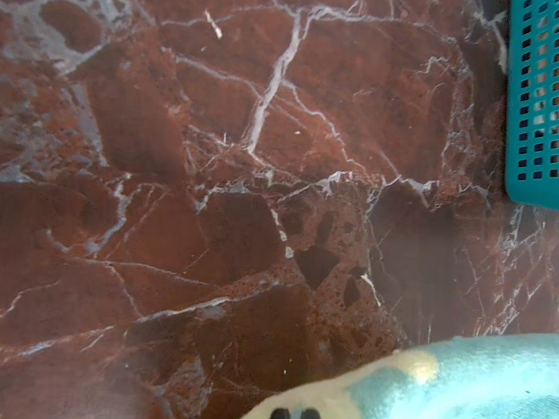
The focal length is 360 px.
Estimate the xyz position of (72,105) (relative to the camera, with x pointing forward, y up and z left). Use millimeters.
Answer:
(146, 38, 80)

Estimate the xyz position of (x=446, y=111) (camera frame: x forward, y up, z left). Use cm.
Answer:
(27.2, 7.0, -12.9)

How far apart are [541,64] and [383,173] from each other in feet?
0.579

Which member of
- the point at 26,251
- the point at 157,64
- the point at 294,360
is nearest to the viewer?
the point at 26,251

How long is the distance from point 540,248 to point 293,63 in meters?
0.330

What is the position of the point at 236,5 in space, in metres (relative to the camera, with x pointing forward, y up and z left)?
(0.183, 0.094, 0.021)

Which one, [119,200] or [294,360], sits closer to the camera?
[119,200]

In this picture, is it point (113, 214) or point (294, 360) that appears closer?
point (113, 214)

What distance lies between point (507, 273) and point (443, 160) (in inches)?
5.40

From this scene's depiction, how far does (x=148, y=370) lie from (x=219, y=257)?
0.056 m

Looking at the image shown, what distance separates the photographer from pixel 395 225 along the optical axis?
0.242 meters

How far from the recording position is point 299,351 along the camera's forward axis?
0.200m

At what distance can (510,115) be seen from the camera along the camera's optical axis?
309 millimetres

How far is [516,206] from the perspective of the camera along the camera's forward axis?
330 millimetres

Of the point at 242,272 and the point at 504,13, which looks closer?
the point at 242,272

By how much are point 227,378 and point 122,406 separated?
48 mm

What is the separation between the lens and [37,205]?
5.49 inches

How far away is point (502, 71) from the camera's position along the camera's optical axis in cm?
31.6

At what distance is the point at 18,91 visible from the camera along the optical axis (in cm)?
13.8

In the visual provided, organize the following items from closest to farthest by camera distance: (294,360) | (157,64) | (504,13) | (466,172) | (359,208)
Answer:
1. (157,64)
2. (294,360)
3. (359,208)
4. (466,172)
5. (504,13)

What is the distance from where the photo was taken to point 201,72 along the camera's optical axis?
17.3cm

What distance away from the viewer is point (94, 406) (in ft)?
0.483

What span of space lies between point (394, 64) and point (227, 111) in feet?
0.428
